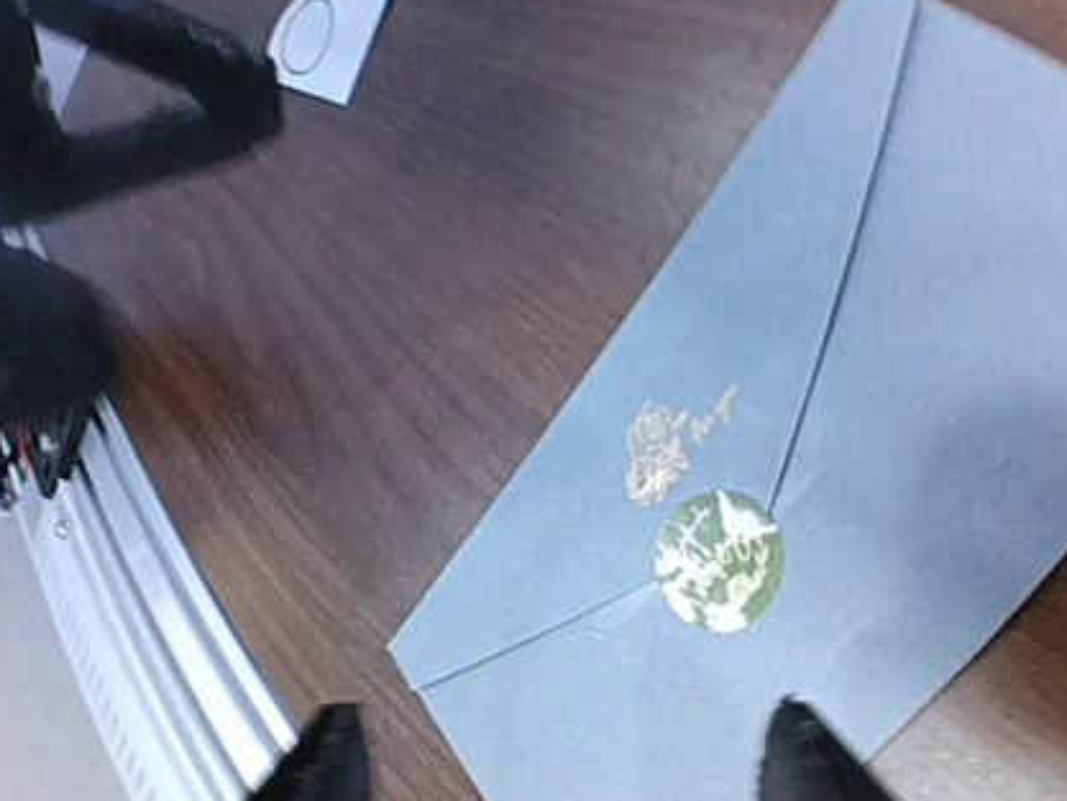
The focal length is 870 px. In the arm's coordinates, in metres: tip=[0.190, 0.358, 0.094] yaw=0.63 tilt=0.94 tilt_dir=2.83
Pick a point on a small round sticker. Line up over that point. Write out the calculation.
Small round sticker: at (720, 551)
Going straight down, the gripper lands at: (834, 660)
Offset right in the picture ~ -0.025 m
Offset up in the picture ~ 0.024 m
Picture right, in the arm's axes = (cos(yaw), sin(yaw)) = (cos(0.63), sin(0.63)) = (0.808, 0.589)
Picture up, in the arm's axes = (-sin(yaw), cos(yaw)) = (-0.589, 0.808)
Move = offset right * picture right + offset up * picture up = -0.025 * (0.808, 0.589) + 0.024 * (-0.589, 0.808) = (-0.034, 0.005) m
Target = tip + move = (0.190, 0.358) + (-0.034, 0.005) = (0.156, 0.363) m
Length of the move = sqrt((-0.034)**2 + 0.005**2) = 0.034 m
Lined up before the move (within 0.02 m)? 0.034 >= 0.02, so no
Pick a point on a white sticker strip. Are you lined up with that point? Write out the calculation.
White sticker strip: at (321, 39)
Going straight down, the gripper lands at: (834, 660)
Offset right in the picture ~ -0.178 m
Offset up in the picture ~ 0.214 m
Picture right, in the arm's axes = (cos(yaw), sin(yaw)) = (cos(0.63), sin(0.63)) = (0.808, 0.589)
Picture up, in the arm's axes = (-sin(yaw), cos(yaw)) = (-0.589, 0.808)
Move = offset right * picture right + offset up * picture up = -0.178 * (0.808, 0.589) + 0.214 * (-0.589, 0.808) = (-0.270, 0.068) m
Target = tip + move = (0.190, 0.358) + (-0.270, 0.068) = (-0.080, 0.426) m
Length of the move = sqrt((-0.270)**2 + 0.068**2) = 0.278 m
Lined up (within 0.02 m)? 0.278 >= 0.02, so no
